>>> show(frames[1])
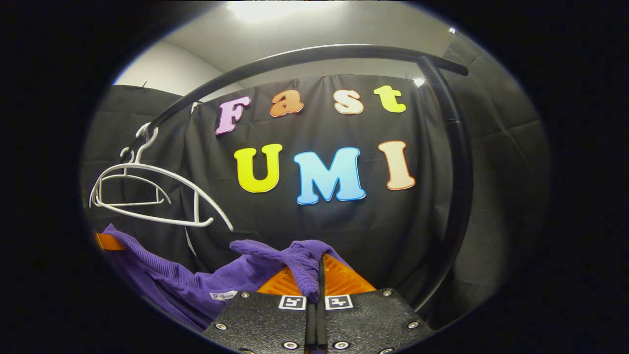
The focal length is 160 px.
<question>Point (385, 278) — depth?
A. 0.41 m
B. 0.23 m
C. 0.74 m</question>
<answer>C.</answer>
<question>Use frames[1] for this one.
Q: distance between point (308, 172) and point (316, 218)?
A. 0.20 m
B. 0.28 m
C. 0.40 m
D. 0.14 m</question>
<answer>B.</answer>
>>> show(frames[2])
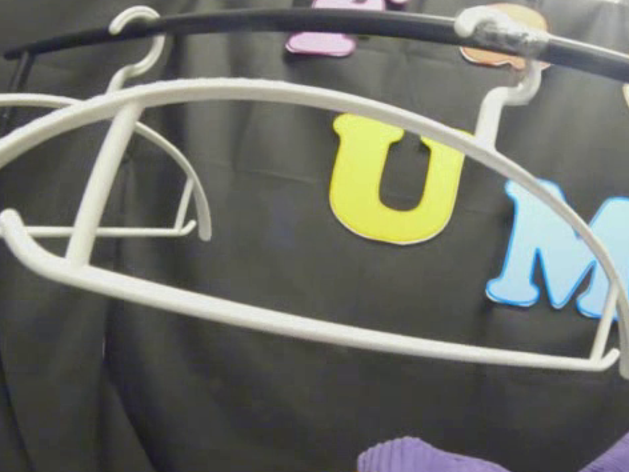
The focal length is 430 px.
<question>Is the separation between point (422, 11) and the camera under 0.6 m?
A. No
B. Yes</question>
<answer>A.</answer>
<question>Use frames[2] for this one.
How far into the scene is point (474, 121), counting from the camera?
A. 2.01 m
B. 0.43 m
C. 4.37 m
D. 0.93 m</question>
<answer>D.</answer>
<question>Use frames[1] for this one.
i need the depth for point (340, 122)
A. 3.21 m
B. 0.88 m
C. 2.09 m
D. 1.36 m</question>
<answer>B.</answer>
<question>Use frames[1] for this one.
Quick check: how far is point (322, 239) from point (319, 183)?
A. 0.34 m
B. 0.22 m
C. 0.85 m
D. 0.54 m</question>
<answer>A.</answer>
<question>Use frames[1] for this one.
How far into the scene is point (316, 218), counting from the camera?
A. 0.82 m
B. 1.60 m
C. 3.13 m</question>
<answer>A.</answer>
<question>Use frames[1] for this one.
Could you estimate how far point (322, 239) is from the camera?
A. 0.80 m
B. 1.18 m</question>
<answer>A.</answer>
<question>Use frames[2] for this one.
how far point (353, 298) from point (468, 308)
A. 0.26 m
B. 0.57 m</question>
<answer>A.</answer>
